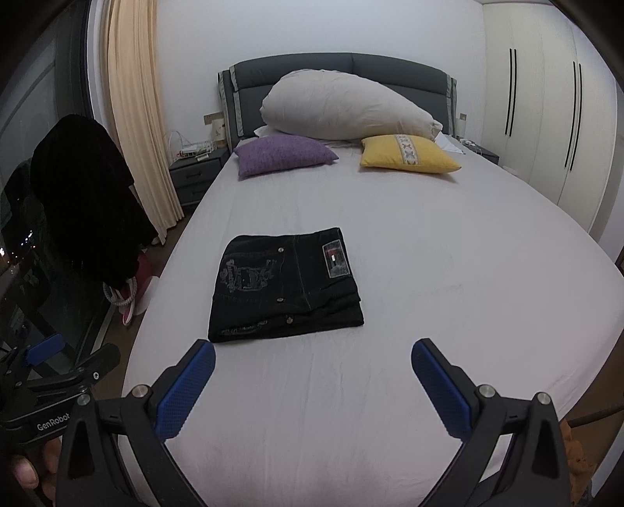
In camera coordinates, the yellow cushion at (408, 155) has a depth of 97.5 cm.
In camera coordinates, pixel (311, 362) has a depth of 36.8 cm.
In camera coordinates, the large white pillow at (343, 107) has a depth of 125.0 cm.
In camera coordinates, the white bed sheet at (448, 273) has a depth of 50.6 cm.
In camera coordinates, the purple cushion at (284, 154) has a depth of 105.2 cm.
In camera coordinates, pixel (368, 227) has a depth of 66.2 cm.
